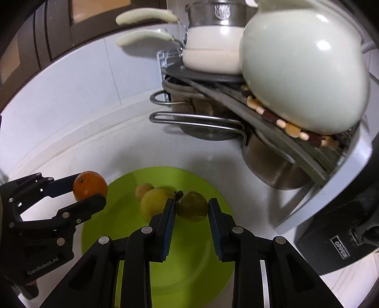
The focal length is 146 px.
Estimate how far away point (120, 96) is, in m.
0.325
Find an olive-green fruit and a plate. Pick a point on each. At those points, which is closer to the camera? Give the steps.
Olive-green fruit: pixel (192, 206), depth ≈ 11.1 cm
Plate: pixel (213, 267), depth ≈ 13.4 cm
Comparison: 11.1 < 13.4
Answer: olive-green fruit
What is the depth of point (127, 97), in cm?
33.7
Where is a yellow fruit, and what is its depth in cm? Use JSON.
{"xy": [154, 203], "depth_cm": 15.6}
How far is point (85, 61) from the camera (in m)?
0.210
